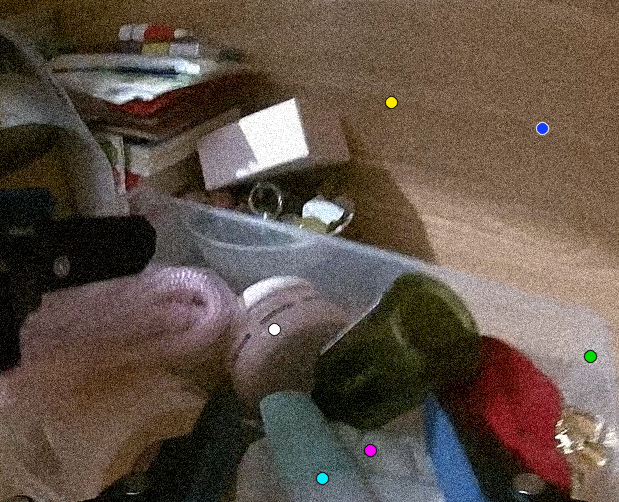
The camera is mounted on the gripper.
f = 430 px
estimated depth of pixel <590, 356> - 0.153 meters
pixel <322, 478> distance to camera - 0.116 meters
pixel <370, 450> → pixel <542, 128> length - 0.214 meters
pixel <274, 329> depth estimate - 0.163 meters
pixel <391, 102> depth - 0.263 meters
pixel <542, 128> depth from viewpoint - 0.229 meters
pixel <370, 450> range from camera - 0.134 meters
